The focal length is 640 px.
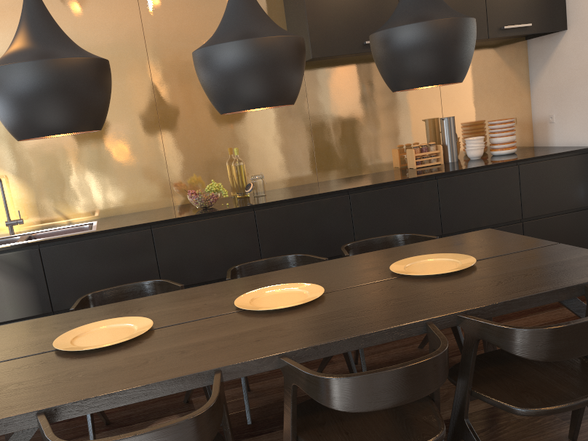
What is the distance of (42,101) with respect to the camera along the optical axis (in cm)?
202

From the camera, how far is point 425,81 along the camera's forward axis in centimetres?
243

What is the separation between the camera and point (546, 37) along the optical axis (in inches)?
194

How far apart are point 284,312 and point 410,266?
0.69 m

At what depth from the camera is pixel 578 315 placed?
229 centimetres

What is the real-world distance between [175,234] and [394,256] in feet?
4.80

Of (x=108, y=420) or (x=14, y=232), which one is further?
(x=14, y=232)

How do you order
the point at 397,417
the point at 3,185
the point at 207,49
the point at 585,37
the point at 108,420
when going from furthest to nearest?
the point at 585,37
the point at 3,185
the point at 108,420
the point at 207,49
the point at 397,417

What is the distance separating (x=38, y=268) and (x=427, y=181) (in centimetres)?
247

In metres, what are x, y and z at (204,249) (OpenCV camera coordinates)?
(-0.55, 0.18, 3.91)

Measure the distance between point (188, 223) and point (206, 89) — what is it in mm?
1654

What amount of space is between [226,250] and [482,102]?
2481 mm

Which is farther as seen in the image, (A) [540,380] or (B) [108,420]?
(B) [108,420]

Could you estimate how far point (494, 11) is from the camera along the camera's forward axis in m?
4.52

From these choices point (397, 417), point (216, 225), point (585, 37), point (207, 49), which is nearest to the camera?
point (397, 417)

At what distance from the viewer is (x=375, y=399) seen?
1.72 meters

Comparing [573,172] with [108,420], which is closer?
[108,420]

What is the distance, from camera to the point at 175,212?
4.10 metres

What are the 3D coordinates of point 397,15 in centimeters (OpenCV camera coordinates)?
(39, -77, 246)

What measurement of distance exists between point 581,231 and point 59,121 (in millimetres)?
3854

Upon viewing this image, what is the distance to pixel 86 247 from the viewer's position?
3719 millimetres

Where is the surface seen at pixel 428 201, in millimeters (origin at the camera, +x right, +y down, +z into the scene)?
(894, -127, 4285)

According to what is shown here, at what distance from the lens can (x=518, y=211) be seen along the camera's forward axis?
4.49 meters
